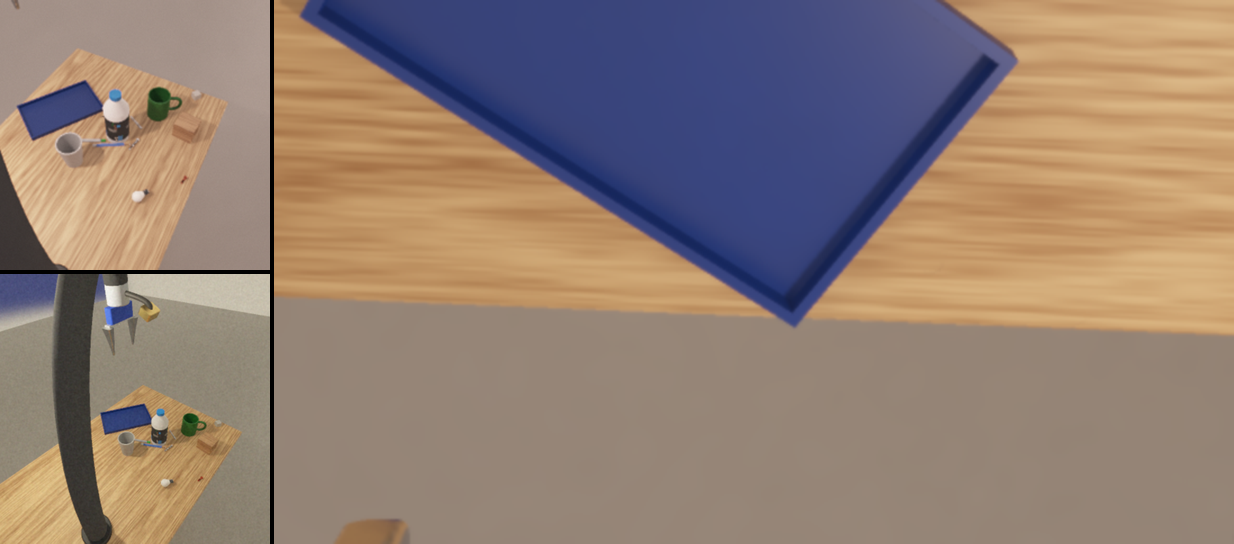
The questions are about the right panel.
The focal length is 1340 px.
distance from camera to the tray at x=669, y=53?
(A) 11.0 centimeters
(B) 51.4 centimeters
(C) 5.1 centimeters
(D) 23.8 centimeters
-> (B)
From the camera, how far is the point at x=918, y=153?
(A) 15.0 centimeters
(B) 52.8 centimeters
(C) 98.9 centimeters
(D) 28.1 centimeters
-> (B)
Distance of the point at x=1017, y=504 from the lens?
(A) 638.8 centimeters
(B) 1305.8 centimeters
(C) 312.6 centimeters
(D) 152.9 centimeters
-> (D)
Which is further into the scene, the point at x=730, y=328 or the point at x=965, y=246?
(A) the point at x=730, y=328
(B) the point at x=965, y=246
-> (A)
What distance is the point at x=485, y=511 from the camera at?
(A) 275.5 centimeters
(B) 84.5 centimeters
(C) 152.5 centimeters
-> (C)
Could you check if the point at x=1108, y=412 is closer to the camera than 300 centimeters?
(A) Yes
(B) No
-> (A)
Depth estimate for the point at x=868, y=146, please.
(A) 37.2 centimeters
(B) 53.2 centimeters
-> (B)
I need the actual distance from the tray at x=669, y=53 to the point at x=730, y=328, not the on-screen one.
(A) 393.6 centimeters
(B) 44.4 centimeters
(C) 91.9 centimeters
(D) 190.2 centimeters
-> (C)
